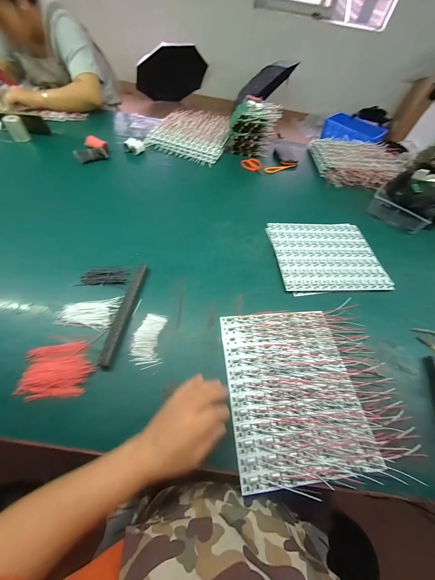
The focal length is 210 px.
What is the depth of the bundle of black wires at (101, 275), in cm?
49.0
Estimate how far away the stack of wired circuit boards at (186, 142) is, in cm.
92.4
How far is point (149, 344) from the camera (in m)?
0.409
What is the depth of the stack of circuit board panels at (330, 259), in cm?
58.0
